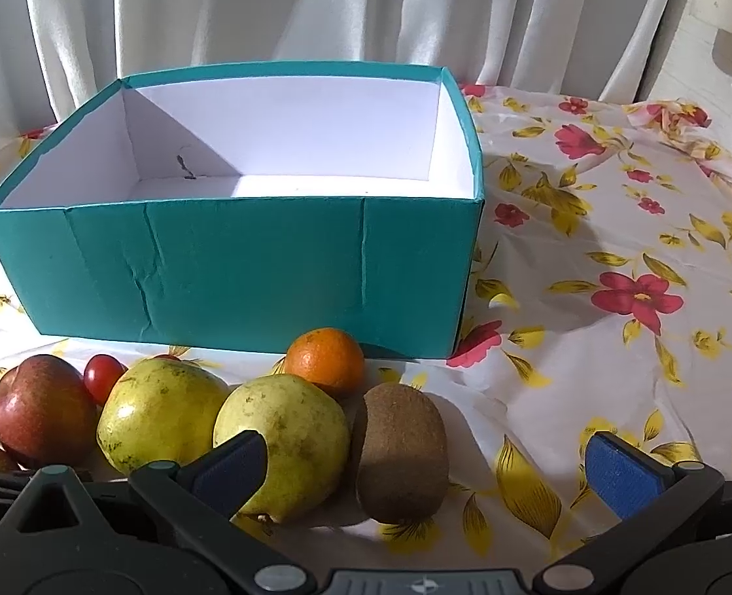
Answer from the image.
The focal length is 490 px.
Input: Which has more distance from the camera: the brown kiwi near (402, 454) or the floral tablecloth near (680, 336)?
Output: the floral tablecloth
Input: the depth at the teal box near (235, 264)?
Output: 23.2cm
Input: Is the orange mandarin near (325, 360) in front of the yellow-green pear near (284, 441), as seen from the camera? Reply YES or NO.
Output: NO
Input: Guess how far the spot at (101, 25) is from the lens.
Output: 45.5cm
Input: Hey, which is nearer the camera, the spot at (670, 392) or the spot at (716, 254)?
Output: the spot at (670, 392)
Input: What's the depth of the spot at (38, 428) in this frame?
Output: 19.2cm
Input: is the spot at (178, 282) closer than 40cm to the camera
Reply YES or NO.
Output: YES
